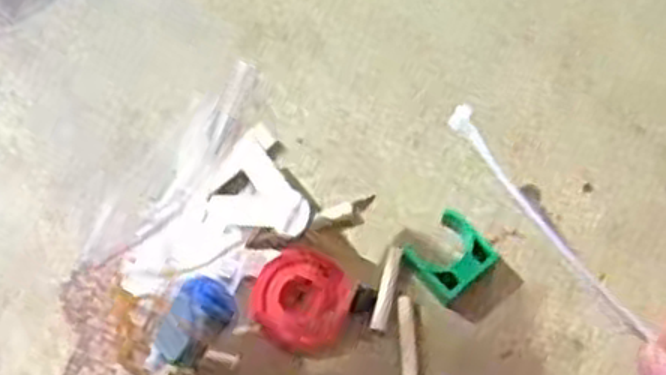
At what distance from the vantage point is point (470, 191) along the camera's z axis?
0.36 meters

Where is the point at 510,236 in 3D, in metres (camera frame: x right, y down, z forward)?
(0.062, 0.017, 0.351)

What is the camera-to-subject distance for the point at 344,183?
358mm

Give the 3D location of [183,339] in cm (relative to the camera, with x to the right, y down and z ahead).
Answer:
(-4.7, 4.8, 31.4)

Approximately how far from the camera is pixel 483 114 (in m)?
0.37

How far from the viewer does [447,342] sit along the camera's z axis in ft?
1.10

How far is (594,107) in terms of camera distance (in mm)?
369

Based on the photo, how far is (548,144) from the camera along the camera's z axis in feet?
1.20

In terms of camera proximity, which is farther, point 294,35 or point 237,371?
point 294,35

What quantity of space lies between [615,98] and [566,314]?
85 millimetres

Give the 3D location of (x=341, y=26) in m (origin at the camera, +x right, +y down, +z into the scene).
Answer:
(0.003, -0.061, 0.382)

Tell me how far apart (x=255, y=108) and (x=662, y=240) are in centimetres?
15.1

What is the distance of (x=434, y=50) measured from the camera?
1.244 feet

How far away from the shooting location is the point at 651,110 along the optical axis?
0.37 metres

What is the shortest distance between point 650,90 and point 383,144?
0.334ft

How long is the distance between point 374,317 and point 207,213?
0.219 feet

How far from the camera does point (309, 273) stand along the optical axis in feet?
1.11

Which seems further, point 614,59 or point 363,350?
point 614,59

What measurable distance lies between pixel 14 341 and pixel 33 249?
0.03 meters

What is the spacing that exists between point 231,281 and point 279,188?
0.04 metres
